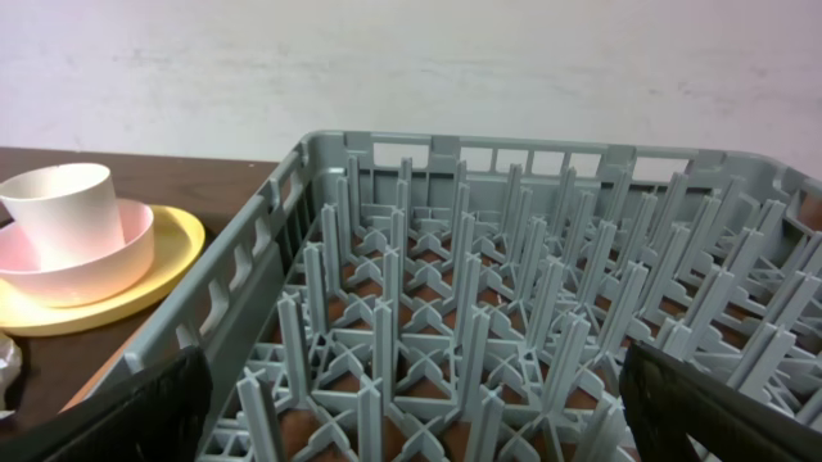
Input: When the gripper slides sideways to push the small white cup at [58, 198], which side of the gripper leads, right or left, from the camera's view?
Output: left
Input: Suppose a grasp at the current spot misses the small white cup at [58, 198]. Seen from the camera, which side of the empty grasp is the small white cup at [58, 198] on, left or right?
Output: left
